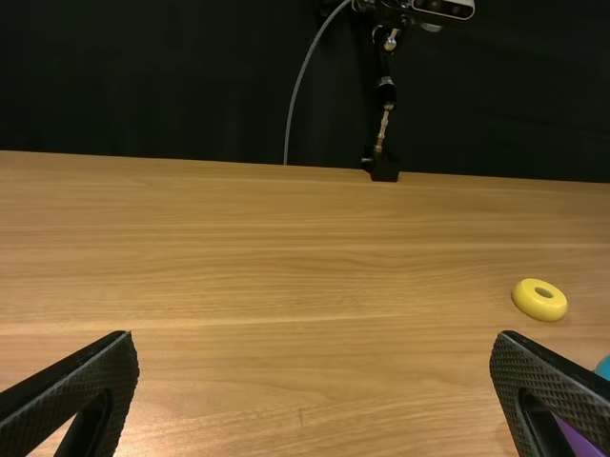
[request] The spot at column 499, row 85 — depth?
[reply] 69.8 cm.
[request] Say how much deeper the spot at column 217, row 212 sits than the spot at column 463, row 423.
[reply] Roughly 20.1 cm.
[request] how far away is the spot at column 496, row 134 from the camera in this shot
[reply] Roughly 74.5 cm.
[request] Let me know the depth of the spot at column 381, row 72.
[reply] Approximately 61.5 cm.
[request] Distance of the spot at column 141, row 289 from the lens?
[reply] Its depth is about 32.6 cm.
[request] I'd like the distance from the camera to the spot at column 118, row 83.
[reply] Around 57.6 cm.
